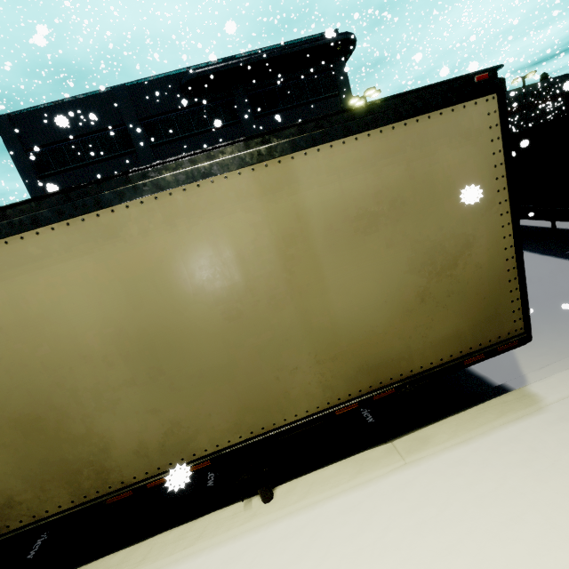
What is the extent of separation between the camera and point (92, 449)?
8.76 ft

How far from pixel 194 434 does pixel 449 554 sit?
2.45 m

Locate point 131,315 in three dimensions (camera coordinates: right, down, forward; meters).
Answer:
(-1.35, 0.27, 2.50)

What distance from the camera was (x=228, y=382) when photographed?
2758 millimetres

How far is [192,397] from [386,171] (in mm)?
2806

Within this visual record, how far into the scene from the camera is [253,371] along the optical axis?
2.78m

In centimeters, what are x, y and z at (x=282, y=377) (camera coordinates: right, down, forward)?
(-2, 93, 284)

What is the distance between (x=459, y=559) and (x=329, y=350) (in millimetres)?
1954

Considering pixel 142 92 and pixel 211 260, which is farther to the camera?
pixel 142 92

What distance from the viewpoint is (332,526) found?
2.86 m

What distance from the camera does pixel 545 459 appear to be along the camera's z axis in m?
2.88

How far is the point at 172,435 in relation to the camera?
2.77 m

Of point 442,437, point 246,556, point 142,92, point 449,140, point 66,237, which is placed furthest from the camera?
point 142,92

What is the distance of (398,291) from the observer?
287cm

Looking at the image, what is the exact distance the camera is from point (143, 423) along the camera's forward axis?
2701 mm

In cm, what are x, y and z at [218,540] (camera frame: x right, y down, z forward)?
(-71, 275, 306)

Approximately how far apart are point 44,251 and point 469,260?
3.90 m

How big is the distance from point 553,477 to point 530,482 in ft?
0.69

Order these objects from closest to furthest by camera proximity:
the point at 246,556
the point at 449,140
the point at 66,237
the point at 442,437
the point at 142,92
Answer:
the point at 66,237 < the point at 449,140 < the point at 246,556 < the point at 442,437 < the point at 142,92

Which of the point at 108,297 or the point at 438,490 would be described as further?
the point at 438,490

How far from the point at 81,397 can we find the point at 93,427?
0.31m

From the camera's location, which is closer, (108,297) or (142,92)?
(108,297)

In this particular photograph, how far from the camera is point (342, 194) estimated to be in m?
2.60
